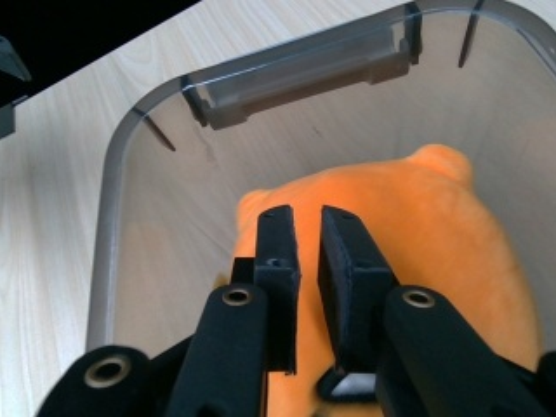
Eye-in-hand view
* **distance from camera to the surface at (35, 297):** 280 mm
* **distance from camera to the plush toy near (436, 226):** 110 mm
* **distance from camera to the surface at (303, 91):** 166 mm
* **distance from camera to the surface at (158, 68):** 367 mm
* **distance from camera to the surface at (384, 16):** 149 mm
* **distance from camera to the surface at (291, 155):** 285 mm
